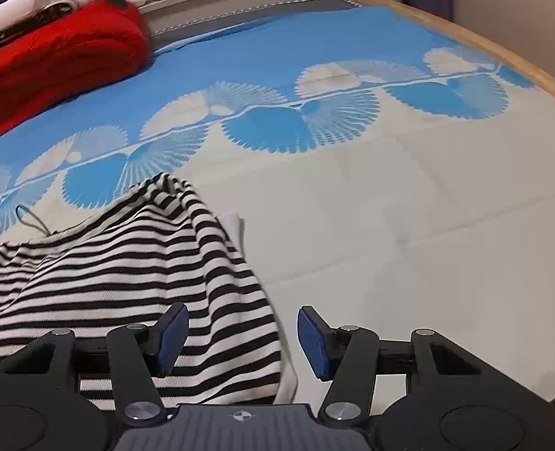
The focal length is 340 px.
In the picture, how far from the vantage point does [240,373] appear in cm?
23.7

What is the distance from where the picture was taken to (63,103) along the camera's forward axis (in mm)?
811

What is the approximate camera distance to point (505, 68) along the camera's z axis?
23.08 inches

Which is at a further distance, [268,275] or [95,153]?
[95,153]

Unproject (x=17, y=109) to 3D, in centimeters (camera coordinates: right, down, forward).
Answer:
(-76.3, -35.7, 75.7)

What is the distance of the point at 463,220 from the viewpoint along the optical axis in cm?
33.4

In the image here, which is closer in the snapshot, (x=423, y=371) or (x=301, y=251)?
(x=423, y=371)

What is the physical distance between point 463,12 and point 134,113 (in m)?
1.190

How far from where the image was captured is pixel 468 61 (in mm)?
619

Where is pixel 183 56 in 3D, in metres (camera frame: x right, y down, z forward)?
(-0.261, -0.488, 0.869)

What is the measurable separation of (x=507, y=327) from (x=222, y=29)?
108.2cm

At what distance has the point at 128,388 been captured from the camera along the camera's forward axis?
6.1 cm

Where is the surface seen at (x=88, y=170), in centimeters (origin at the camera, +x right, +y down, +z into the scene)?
(-32.6, -9.8, 52.1)

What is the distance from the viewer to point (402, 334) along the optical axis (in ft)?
0.861

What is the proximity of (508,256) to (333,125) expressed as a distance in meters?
0.306

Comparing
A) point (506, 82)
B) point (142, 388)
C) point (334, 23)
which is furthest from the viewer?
point (334, 23)

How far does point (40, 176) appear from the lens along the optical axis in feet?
1.786

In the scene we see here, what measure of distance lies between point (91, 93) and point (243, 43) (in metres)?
0.455

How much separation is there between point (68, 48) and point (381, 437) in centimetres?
99.6

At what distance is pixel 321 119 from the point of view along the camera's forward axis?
1.665ft

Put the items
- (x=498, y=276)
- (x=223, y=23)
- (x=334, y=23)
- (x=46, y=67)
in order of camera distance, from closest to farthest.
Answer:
(x=498, y=276), (x=46, y=67), (x=334, y=23), (x=223, y=23)

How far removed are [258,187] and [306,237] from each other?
0.334ft

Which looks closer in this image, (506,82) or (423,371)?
(423,371)
